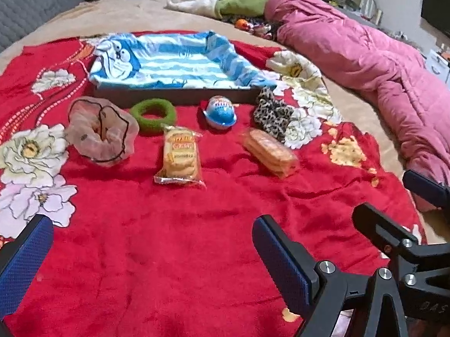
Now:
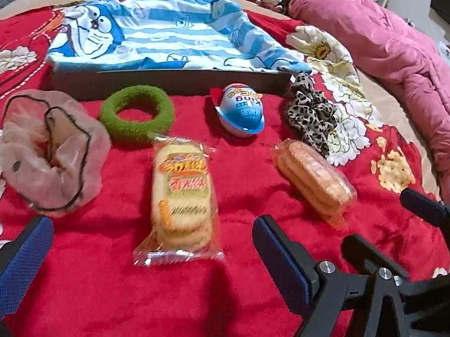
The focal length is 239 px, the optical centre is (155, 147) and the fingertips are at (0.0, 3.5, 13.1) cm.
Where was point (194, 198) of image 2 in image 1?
[186, 151]
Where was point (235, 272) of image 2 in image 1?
[210, 191]
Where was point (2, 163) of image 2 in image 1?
[71, 137]
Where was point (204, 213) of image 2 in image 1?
[191, 158]
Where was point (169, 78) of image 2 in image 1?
[174, 94]
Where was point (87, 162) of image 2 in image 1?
[126, 136]
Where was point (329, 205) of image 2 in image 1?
[276, 164]
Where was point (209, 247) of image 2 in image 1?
[195, 178]
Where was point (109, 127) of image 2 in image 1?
[137, 120]
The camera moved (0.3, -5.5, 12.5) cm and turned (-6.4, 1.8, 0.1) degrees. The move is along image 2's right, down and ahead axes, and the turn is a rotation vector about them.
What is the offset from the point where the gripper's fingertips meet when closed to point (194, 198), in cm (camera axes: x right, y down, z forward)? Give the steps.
Same point in image 1: (186, 151)
Lens distortion: small
Without the rotation = (186, 151) rotated by (6.4, -1.8, -0.1) degrees = (178, 124)
Parallax in y = 124 - 198 = -74 px
Pixels from centre = 124 - 147 = -23 px
Depth = (focal length * move down - pixels from centre * move ahead) / parallax = (239 * (-5.5) - (-23) * 12.5) / (-74) = (-1314.5 - (-287.5)) / (-74) = -1027 / (-74) = 13.9 cm
Right of the camera = (x - centre x) * depth / focal length = (194 - 155) * 13.9 / 239 = 2.3 cm
Down from the camera = (y - centre y) * depth / focal length = (198 - 147) * 13.9 / 239 = 3.0 cm
Offset = (right, down, depth) - fingertips = (2.3, 3.0, 13.9) - (0.0, 3.5, 13.1) = (2.3, -0.5, 0.8) cm
Is that point where the fingertips would close? maybe
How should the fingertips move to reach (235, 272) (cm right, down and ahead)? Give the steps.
Same point in image 1: (210, 191)
Lens distortion: too large to triangulate
Estimated depth ~ 12.6 cm
Right of the camera ~ 4.9 cm
Down from the camera ~ 7.7 cm
Offset = (right, down, depth) - fingertips = (4.9, 7.7, 12.6) - (0.0, 3.5, 13.1) = (4.9, 4.2, -0.5) cm
Is that point where the fingertips would close? no
